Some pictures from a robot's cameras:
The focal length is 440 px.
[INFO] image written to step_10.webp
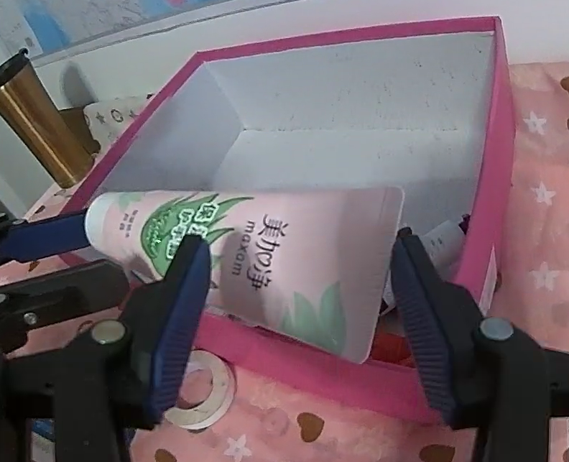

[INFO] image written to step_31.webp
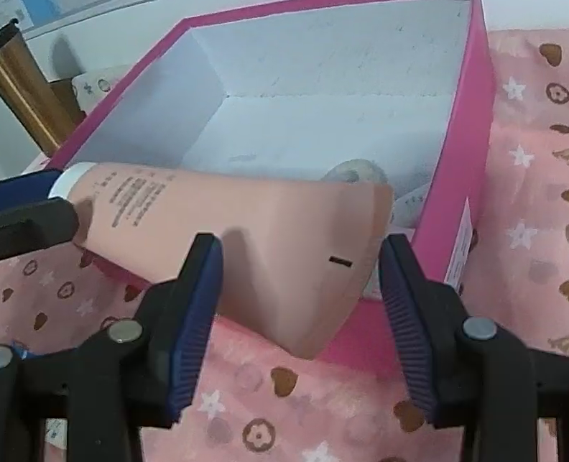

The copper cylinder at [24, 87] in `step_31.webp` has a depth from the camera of 19.6 inches.
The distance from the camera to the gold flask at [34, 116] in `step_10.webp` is 20.0 inches.
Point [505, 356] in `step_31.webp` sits 2.8 inches from the camera.
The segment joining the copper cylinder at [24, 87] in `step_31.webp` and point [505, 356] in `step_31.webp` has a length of 24.1 inches.
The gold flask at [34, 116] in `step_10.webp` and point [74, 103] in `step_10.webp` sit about 7.5 inches from each other.
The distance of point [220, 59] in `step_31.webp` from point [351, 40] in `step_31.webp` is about 6.0 inches.
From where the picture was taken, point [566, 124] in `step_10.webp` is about 11.5 inches away.
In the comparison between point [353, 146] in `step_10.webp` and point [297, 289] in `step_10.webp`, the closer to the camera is point [297, 289] in `step_10.webp`.
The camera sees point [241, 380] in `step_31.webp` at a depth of 10.5 inches.
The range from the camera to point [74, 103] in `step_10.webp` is 26.9 inches.
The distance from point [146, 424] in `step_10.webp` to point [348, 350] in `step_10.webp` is 2.5 inches.
